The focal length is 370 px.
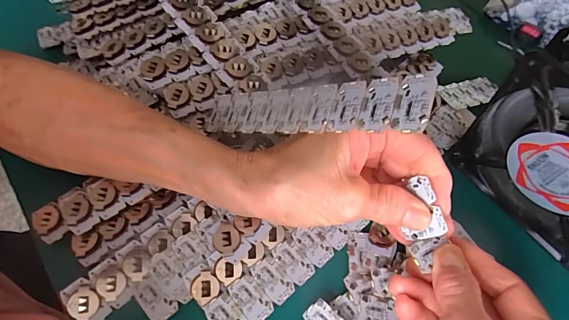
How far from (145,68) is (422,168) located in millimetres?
206

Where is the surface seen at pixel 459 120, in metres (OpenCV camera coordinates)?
(0.152, -0.034, 0.315)

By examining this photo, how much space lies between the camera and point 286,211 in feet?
0.650

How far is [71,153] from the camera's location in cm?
24.5

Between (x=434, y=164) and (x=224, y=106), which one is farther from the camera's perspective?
(x=224, y=106)

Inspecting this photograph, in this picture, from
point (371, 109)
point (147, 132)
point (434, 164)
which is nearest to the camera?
point (371, 109)

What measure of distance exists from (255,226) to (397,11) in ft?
0.773

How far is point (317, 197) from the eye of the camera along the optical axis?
0.192 metres

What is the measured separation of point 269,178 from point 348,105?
0.057 m

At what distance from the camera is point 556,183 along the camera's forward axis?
227mm

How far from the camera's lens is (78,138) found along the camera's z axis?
0.239 m

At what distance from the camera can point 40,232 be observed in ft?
0.836

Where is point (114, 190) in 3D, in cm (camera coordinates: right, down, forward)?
(-11.7, 2.1, 26.3)

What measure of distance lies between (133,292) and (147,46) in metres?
0.188

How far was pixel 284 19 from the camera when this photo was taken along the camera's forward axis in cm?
31.4

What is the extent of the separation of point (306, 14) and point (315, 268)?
205mm

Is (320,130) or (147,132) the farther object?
(147,132)

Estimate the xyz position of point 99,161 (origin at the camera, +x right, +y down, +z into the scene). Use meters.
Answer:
(-0.117, 0.001, 0.242)

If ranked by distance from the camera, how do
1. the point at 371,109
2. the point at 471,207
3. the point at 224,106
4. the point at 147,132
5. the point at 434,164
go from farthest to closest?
the point at 471,207 → the point at 224,106 → the point at 147,132 → the point at 434,164 → the point at 371,109

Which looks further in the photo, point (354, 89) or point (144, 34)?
point (144, 34)

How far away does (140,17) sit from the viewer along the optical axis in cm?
32.3

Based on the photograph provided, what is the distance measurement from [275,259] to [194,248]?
5.4cm

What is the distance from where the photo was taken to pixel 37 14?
1.597 feet
